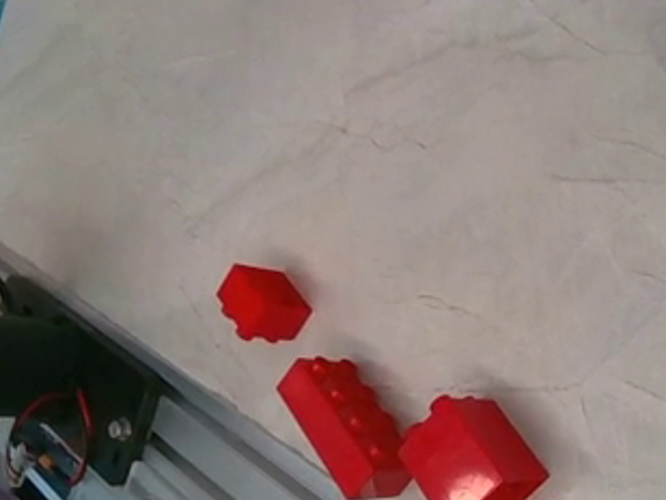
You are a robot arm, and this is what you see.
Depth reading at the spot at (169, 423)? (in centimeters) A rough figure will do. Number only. 47
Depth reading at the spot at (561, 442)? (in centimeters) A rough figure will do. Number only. 31
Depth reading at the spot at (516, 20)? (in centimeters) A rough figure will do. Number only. 35
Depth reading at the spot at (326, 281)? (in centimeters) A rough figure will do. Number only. 40
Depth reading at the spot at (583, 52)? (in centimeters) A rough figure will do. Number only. 33
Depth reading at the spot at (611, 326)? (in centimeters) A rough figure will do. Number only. 30
